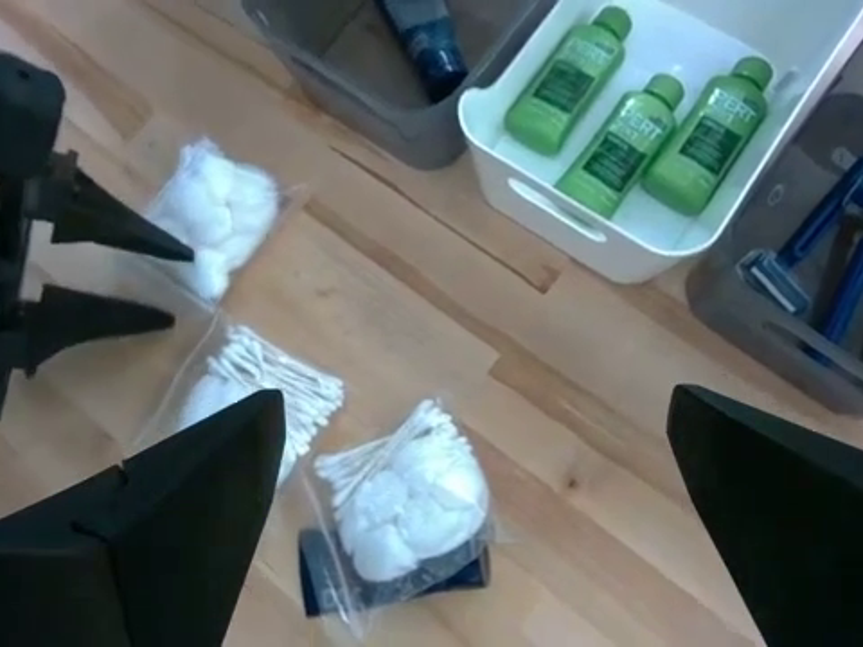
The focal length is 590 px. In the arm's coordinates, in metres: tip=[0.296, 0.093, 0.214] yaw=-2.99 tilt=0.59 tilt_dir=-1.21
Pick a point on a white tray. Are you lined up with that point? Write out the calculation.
White tray: at (693, 36)
Where the gripper would land: (510, 438)
Error right in the image ≈ 0.122 m
Error up in the image ≈ 0.250 m
Image right, in the arm's axes = (cos(yaw), sin(yaw)) = (cos(-2.99), sin(-2.99)) = (-0.989, -0.151)
Image up, in the arm's axes = (-sin(yaw), cos(yaw)) = (0.151, -0.989)
Move = error right × image right + error up × image up = 0.122 × (-0.989, -0.151) + 0.250 × (0.151, -0.989) = (-0.083, -0.266) m
New position = tip + move = (0.296, 0.093) + (-0.083, -0.266) = (0.213, -0.173) m
Distance to move = √((-0.083)² + (-0.266)²) = 0.279 m
Lined up (within 0.02 m)? 0.279 ≥ 0.02, so no
